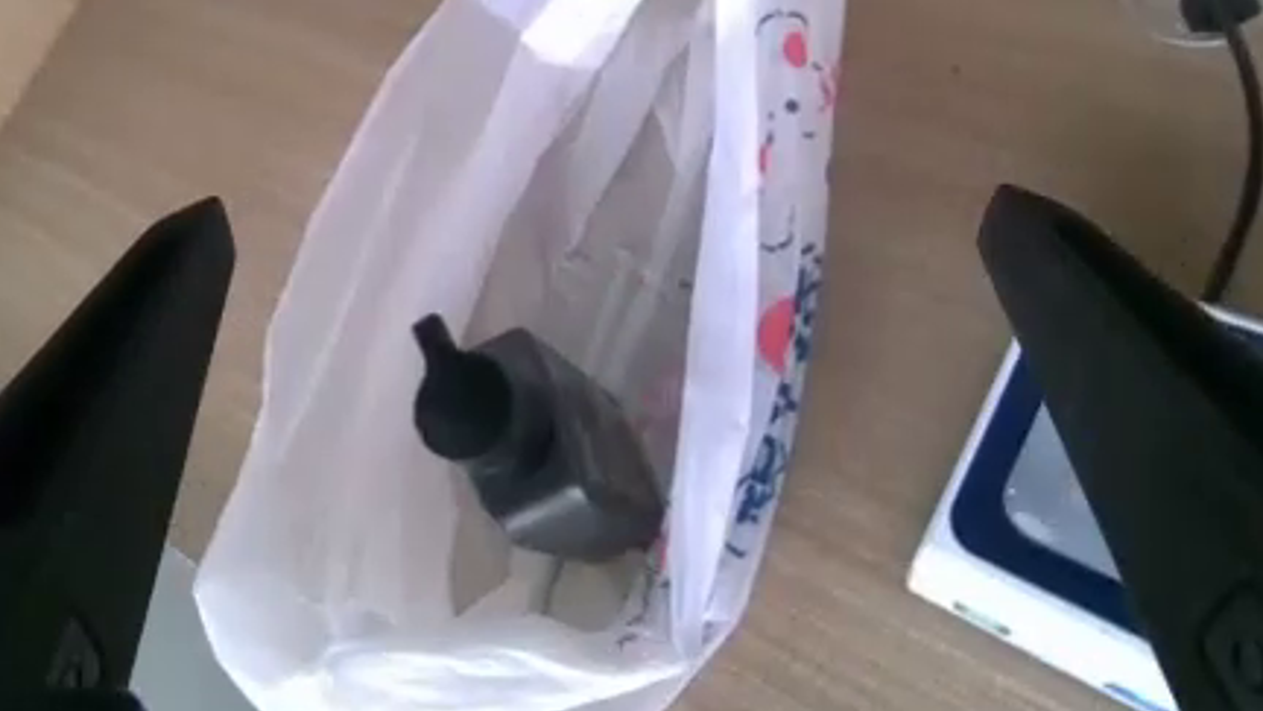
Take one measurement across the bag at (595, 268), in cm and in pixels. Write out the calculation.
Real size ≈ 19.6 cm
Opposite edges: (326, 189), (811, 332)
Apparent size = sqrt((811 - 326)^2 + (332 - 189)^2) = 506 px
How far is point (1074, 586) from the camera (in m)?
0.26
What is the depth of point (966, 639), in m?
0.32
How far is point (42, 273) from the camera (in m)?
0.55
